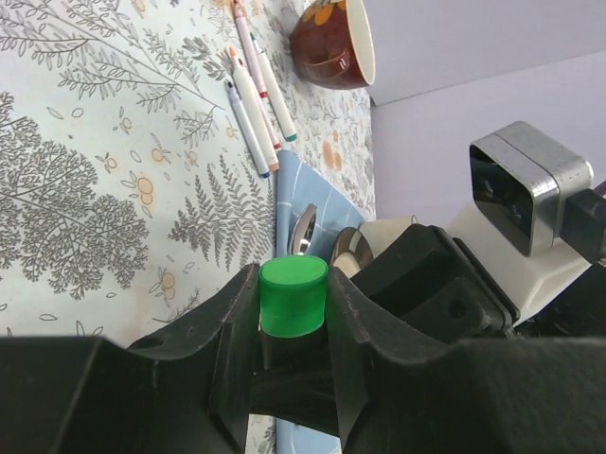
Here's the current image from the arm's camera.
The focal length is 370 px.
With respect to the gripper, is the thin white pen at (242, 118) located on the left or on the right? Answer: left
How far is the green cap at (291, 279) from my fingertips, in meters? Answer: 0.017 m
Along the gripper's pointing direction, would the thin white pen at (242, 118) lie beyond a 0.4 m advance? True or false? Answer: false
